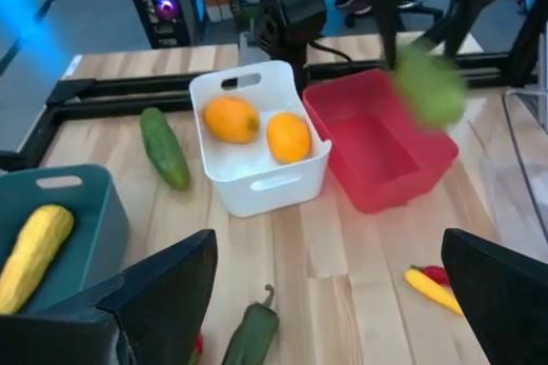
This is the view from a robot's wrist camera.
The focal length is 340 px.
<question>To bring the camera into contact with one of the cucumber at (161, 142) or the green pepper at (249, 343), which needs more travel?</question>
<answer>The cucumber</answer>
<question>If the image were mirrored left to right before planning, on which side, right or left, would the cucumber appear?</question>
<answer>Right</answer>
<question>If the two objects were slid sideways until they lined up along the camera's line of sight, which would be blocked from view, the green pepper at (249, 343) or the cucumber?</question>
<answer>The cucumber</answer>
<question>Suppose a fan blew on the yellow corn cob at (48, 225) from the side that faces away from the centre of the picture. Which way would it get pushed, left or right?</question>
<answer>Right</answer>
